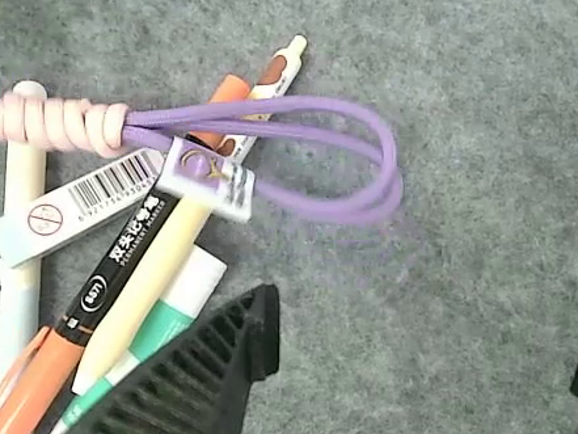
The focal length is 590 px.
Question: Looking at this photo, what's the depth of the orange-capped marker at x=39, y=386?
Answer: Looking through the camera, the orange-capped marker at x=39, y=386 is about 7.4 inches away.

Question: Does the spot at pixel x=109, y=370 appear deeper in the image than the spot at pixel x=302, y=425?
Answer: No

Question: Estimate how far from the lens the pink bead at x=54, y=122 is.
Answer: The pink bead at x=54, y=122 sits 8.0 inches from the camera.

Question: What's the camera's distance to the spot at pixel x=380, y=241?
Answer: The depth of the spot at pixel x=380, y=241 is 8.8 inches.

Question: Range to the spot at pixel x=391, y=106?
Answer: As far as I can tell, the spot at pixel x=391, y=106 is 9.1 inches from the camera.

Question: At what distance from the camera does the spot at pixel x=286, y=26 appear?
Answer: From the lens, the spot at pixel x=286, y=26 is about 9.1 inches away.

